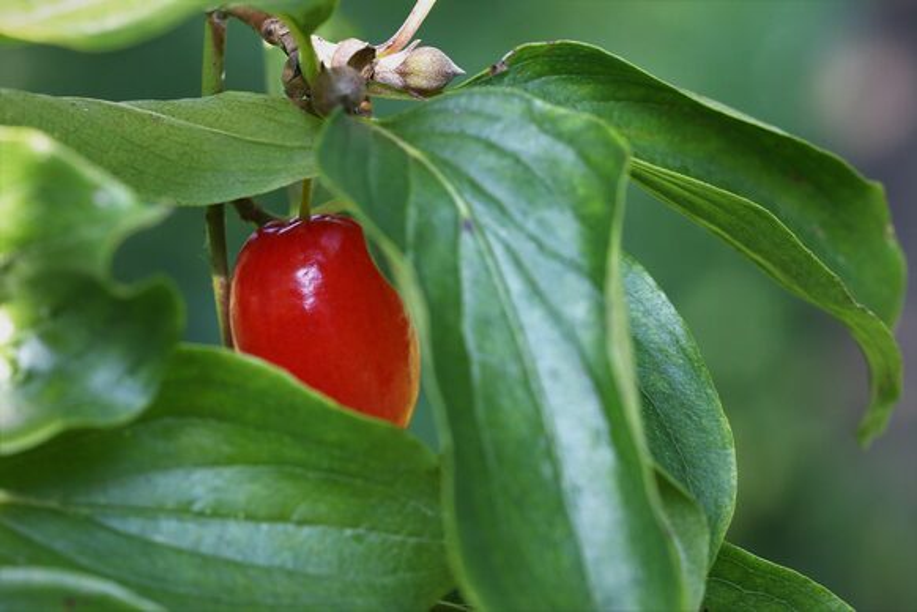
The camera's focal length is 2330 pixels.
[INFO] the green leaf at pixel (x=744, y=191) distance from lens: 166mm.
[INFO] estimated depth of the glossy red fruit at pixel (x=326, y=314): 159mm.
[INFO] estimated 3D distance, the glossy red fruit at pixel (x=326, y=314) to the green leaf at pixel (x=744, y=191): 31mm.
